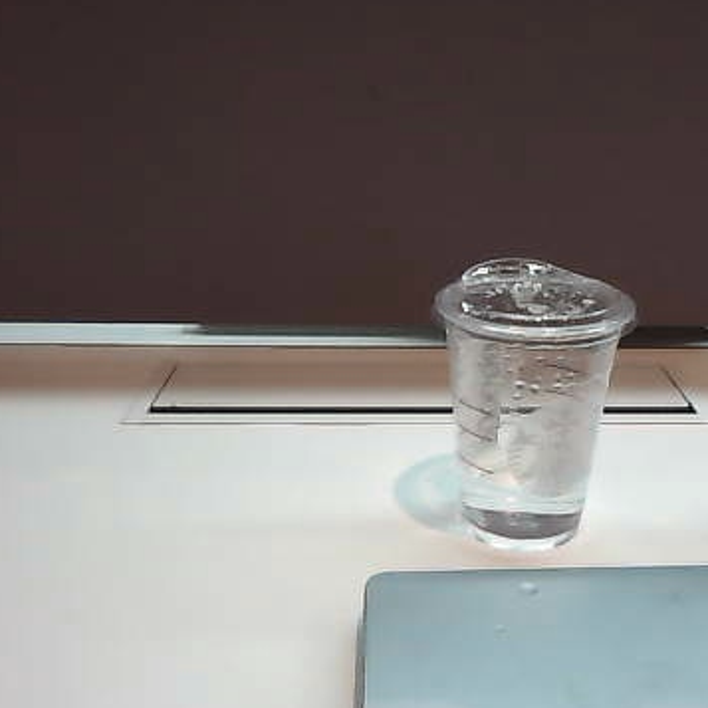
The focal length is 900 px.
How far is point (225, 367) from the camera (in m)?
0.687
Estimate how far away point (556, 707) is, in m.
0.328
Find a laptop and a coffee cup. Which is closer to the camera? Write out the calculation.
Laptop: pixel (691, 683), depth ≈ 34.0 cm
Coffee cup: pixel (530, 415), depth ≈ 42.2 cm
Comparison: 34.0 < 42.2
Answer: laptop
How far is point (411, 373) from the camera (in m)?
0.687
